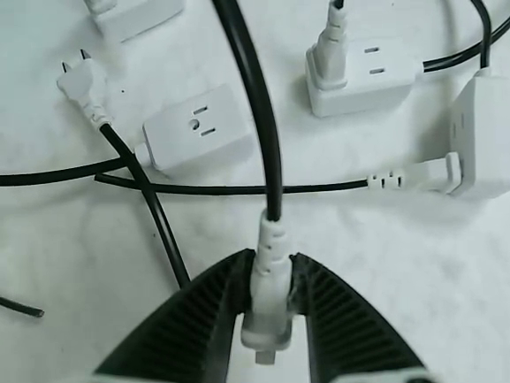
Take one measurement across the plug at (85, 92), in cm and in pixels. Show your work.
True size: about 2.3 cm
Edges: (74, 103), (105, 74)
Size in pixels = sqrt((105 - 74)^2 + (103 - 74)^2) = 42 px
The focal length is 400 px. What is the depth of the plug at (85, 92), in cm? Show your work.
Depth = focal length * true size / size in pixels = 400 * 2.3 / 42 = 21.9 cm
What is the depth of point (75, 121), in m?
0.211
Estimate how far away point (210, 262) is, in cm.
18.5
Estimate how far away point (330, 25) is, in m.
0.157
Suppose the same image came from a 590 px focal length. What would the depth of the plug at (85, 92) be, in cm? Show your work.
Depth = focal length * true size / size in pixels = 590 * 2.3 / 42 = 32.3 cm
